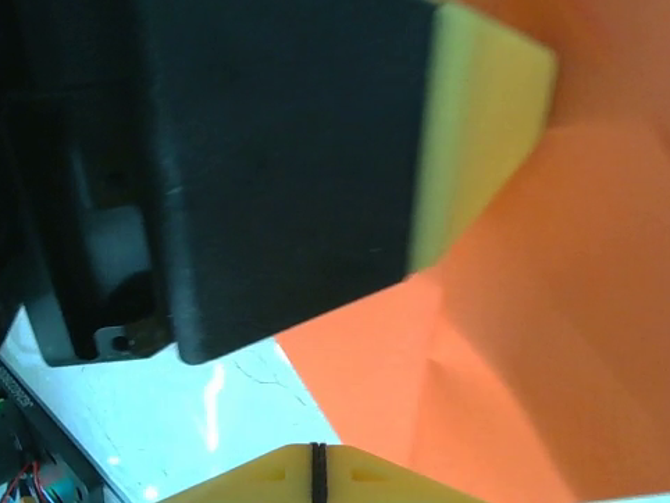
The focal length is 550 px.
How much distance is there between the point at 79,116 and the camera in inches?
2.38

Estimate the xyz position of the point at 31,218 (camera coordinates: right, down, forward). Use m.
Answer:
(-0.037, -0.004, 0.065)

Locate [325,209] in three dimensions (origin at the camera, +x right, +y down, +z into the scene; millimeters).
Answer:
(-1, -5, 68)

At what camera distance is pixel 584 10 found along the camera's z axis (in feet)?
0.29

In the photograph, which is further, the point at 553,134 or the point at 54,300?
the point at 553,134

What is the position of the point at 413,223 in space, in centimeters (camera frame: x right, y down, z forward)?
(1.0, -0.4, 7.2)

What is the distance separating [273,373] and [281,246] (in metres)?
0.11

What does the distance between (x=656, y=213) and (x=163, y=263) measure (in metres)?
0.08

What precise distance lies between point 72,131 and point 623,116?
82mm

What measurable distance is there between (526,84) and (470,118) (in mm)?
19

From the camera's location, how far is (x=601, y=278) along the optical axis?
0.325 feet

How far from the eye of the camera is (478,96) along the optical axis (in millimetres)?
68

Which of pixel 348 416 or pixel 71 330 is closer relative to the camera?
pixel 71 330

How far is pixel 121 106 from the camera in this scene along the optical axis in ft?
0.20

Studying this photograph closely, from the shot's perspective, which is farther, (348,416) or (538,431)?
(348,416)

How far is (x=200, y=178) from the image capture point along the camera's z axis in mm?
62

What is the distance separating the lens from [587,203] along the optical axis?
97 millimetres

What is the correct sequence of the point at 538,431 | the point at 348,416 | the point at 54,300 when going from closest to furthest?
1. the point at 54,300
2. the point at 538,431
3. the point at 348,416

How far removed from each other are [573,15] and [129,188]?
74mm

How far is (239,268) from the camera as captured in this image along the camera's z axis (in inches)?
2.74

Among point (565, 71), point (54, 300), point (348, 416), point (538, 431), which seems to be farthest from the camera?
point (348, 416)

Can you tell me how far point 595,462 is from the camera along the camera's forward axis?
0.360 feet
